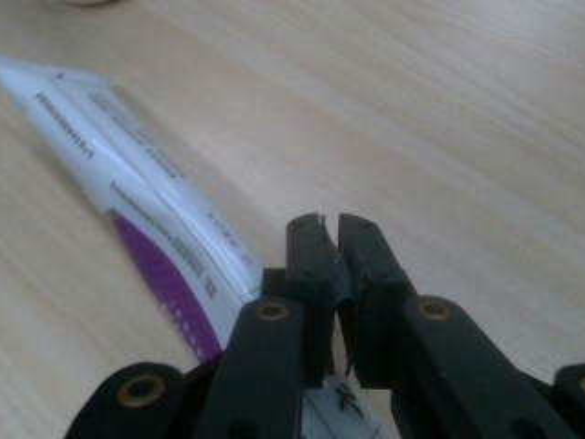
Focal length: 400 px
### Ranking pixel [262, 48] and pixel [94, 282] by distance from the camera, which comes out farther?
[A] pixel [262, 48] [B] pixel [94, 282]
A

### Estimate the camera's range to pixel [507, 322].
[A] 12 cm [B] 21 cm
A

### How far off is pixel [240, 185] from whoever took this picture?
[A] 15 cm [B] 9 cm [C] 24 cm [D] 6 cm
A

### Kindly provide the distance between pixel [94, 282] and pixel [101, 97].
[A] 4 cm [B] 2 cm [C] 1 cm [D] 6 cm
D

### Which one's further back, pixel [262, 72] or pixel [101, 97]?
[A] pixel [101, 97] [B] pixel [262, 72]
B

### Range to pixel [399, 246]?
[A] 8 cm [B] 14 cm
B

